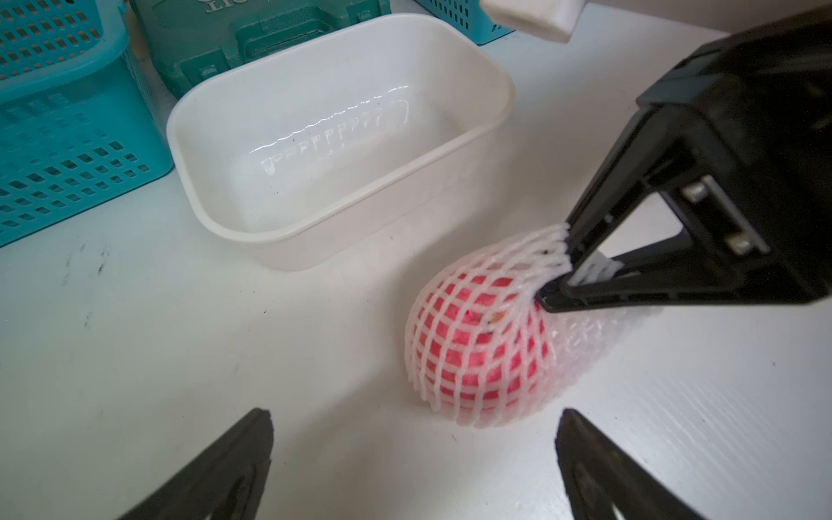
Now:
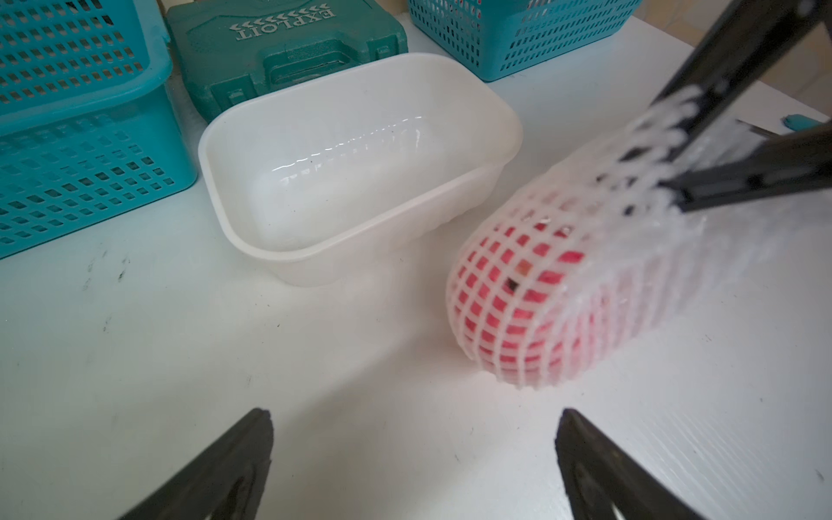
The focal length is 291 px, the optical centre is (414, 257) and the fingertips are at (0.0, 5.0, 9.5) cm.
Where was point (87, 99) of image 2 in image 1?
[38, 75]
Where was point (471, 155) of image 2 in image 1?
[462, 123]
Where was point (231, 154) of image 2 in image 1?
[203, 135]
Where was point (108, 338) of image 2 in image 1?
[93, 336]
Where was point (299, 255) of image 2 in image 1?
[277, 234]
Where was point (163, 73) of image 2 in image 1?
[118, 44]
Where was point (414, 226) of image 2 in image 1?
[402, 199]
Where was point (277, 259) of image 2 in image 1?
[254, 241]
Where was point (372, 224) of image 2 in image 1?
[355, 197]
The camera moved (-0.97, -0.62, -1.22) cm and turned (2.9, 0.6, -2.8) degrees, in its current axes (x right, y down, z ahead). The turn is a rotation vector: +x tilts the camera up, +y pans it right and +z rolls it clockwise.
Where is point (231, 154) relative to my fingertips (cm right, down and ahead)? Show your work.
Same point in image 1: (203, 135)
Lens distortion: small
With the camera's turn undone = (203, 135) rotated by (-2.9, -0.6, 2.8) degrees = (209, 141)
Disparity in x = 209 - 231 = -22 px
Pixels from centre = 209 - 414 = -205 px
Depth = (focal length * move right - pixels from centre * move ahead) / disparity = (291 * (-0.97) - (-205) * (-1.22)) / (-22) = (-282.27 - 250.1) / (-22) = -532.37 / (-22) = 24.2 cm
Right of the camera: about -15.3 cm
Down from the camera: about -8.0 cm
Offset = (right, down, depth) - fingertips = (-15.3, -8.0, 24.2) - (0.0, 5.0, 9.5) = (-15.3, -13.0, 14.7) cm
Between the fingers? no
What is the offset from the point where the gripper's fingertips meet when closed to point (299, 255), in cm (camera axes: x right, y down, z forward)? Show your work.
Same point in image 1: (277, 234)
Lens distortion: small
With the camera's turn undone = (277, 234) rotated by (-2.9, -0.6, 2.8) degrees = (275, 242)
Disparity in x = 275 - 299 = -24 px
Pixels from centre = 275 - 414 = -139 px
Depth = (focal length * move right - pixels from centre * move ahead) / disparity = (291 * (-0.97) - (-139) * (-1.22)) / (-24) = (-282.27 - 169.58) / (-24) = -451.85 / (-24) = 18.8 cm
Right of the camera = (x - centre x) * depth / focal length = (299 - 414) * 18.8 / 291 = -7.4 cm
Down from the camera = (y - centre y) * depth / focal length = (255 - 257) * 18.8 / 291 = -0.1 cm
Offset = (right, down, depth) - fingertips = (-7.4, -0.1, 18.8) - (0.0, 5.0, 9.5) = (-7.4, -5.1, 9.3) cm
Between the fingers? no
